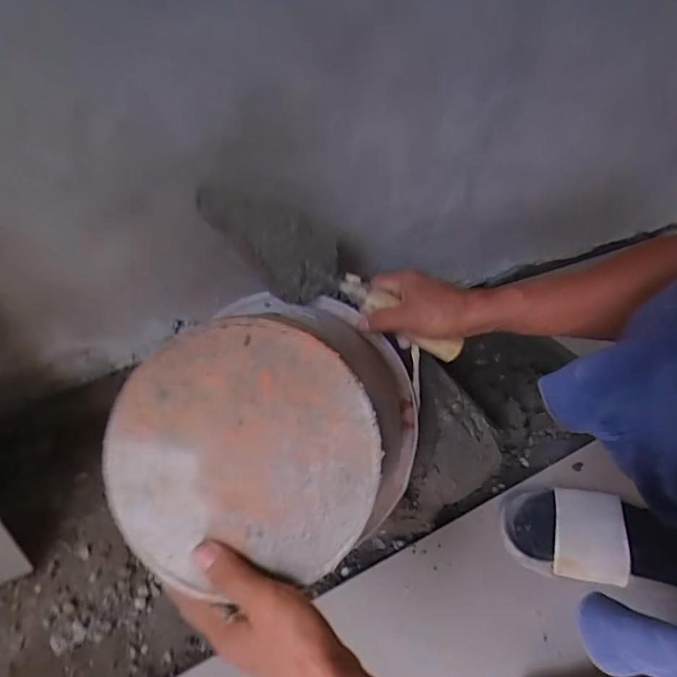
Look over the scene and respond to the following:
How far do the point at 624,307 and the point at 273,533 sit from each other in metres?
0.350

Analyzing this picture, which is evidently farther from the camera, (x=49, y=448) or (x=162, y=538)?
(x=49, y=448)

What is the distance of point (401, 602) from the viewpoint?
1.642ft

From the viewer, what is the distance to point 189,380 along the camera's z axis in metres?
0.314

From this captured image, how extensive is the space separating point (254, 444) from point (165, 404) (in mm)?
68

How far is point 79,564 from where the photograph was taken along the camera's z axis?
0.524 metres

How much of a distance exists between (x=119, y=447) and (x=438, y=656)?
1.292ft

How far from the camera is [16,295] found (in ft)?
1.561

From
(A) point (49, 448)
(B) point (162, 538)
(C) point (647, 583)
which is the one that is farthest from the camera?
(A) point (49, 448)

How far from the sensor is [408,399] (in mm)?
497

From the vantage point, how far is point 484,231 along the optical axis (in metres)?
0.788

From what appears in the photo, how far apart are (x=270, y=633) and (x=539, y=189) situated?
2.554 ft

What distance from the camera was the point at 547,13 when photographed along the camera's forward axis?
54.7 centimetres

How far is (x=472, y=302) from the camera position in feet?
1.396

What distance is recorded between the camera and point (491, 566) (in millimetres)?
530

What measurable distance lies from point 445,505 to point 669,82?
0.785m

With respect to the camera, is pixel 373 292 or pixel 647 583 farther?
pixel 647 583

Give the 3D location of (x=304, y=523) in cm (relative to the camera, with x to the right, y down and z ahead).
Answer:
(-2.3, 12.3, 30.3)

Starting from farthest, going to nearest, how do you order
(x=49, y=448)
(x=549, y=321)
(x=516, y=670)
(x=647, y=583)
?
(x=49, y=448) → (x=647, y=583) → (x=516, y=670) → (x=549, y=321)

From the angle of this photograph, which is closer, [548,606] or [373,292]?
[373,292]

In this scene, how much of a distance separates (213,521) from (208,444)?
5.0 centimetres

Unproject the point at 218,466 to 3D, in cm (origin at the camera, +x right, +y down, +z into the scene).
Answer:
(-8.1, 8.6, 30.8)

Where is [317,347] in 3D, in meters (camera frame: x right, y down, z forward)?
(-0.014, 0.006, 0.312)
